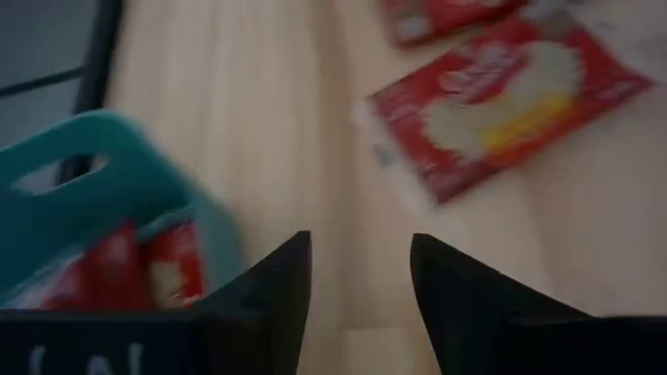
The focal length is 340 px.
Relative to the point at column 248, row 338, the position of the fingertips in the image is higher.
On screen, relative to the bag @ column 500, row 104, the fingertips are lower.
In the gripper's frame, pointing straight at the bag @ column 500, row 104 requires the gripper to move up.
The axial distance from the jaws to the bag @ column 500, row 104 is 0.151 meters.
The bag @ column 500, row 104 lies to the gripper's right.
